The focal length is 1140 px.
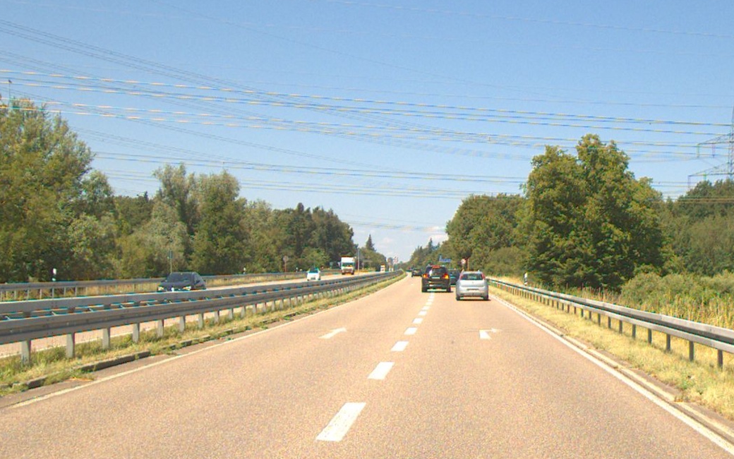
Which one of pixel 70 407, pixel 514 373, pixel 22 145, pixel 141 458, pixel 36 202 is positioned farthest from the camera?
pixel 22 145

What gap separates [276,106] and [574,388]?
4303 centimetres

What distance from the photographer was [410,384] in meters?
15.4

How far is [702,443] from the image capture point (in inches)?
390

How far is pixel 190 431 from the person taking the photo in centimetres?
1105

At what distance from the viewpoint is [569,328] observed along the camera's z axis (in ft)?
97.0

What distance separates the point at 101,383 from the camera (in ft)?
52.5

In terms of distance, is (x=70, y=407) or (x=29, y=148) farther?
(x=29, y=148)

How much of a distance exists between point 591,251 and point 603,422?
6540cm

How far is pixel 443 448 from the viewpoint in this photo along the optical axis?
9.88m

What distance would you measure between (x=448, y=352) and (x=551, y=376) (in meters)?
5.22

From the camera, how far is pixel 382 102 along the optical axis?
177ft

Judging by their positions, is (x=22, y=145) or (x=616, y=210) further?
(x=22, y=145)

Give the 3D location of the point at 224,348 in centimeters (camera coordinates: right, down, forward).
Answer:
(-279, 224, 2278)

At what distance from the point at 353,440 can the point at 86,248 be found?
2909 inches

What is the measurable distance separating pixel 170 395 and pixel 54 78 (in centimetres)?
4029

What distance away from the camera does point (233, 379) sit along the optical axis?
53.7 feet

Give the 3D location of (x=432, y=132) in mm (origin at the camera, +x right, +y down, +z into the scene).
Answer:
(3718, -5185, 63892)

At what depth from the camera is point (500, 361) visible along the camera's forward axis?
1928cm

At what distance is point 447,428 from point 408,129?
5309 cm

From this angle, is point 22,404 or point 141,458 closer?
point 141,458

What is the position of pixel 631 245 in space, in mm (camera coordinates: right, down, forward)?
(18096, 1013, 76848)

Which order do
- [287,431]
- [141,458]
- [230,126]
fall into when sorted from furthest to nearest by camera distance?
[230,126], [287,431], [141,458]
